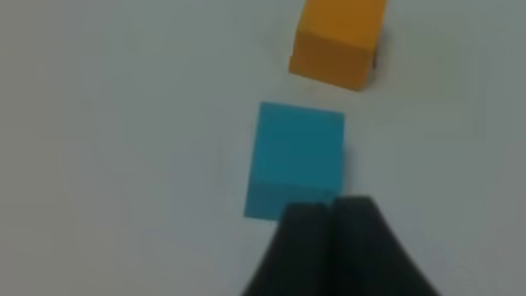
Is the pointing axis of your fingers within 50 mm of the orange cube at pixel x=338, y=28?
A: No B: Yes
A
How far does the TCP still need to travel forward to reach the level of the orange cube at pixel x=338, y=28?
A: 137 mm B: 272 mm C: 541 mm
B
Report the distance the blue cube at pixel x=297, y=160 lies ahead of the fingertips along the gripper's heading.
A: 139 mm B: 462 mm C: 309 mm D: 207 mm
D
